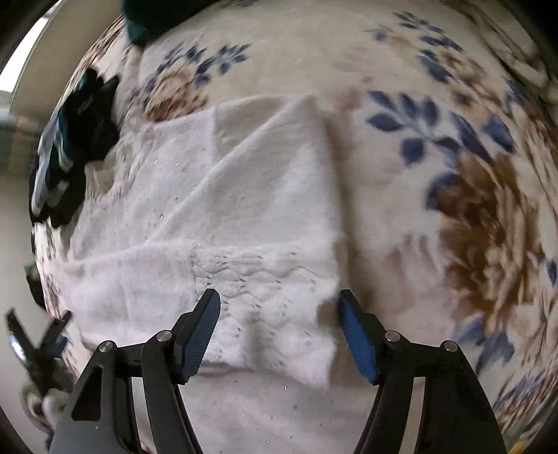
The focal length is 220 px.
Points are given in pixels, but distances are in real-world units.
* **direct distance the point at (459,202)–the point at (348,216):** 4.0 inches
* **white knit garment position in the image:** (222,210)
